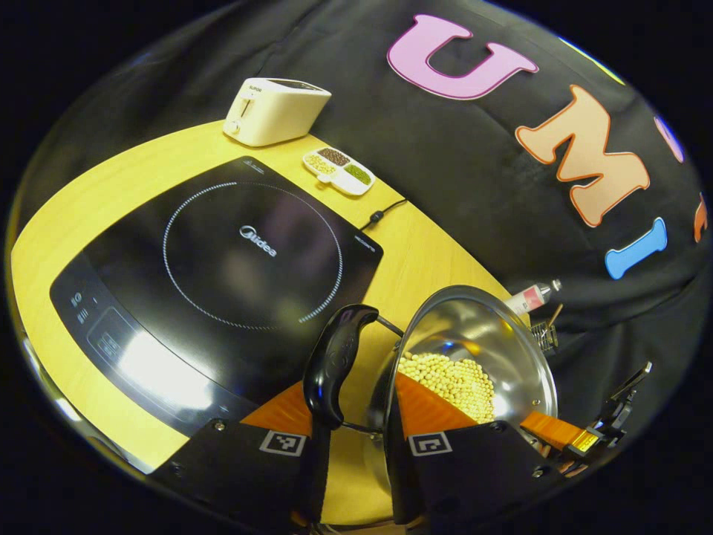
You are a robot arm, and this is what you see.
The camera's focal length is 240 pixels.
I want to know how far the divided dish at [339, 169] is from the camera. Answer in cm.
46.5 cm.

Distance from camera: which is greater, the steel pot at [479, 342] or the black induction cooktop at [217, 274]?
The steel pot.

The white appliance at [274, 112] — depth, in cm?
31.1 cm.

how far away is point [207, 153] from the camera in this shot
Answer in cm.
31.1 cm.

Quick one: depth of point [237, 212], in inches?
9.0 in.

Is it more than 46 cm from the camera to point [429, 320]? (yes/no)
No.

